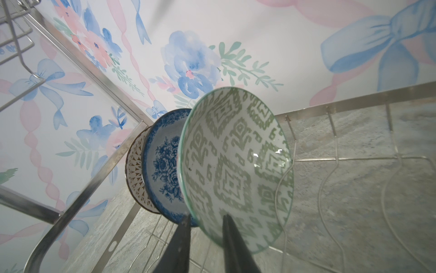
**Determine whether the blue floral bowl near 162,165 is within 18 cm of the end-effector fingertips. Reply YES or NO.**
YES

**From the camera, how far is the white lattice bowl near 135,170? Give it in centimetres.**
18.2

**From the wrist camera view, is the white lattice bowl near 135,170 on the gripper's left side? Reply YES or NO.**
YES

